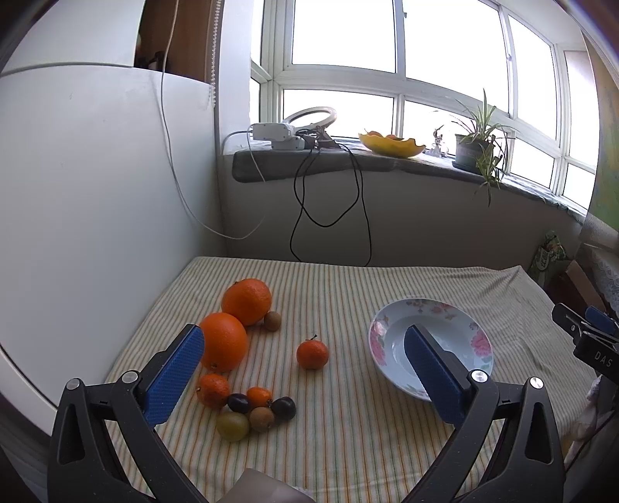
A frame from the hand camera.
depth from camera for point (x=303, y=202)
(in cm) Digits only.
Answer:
58.9
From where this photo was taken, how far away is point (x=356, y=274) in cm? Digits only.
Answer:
42.7
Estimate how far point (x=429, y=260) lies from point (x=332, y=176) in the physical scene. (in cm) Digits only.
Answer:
38.6
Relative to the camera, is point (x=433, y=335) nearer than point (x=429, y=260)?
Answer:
yes
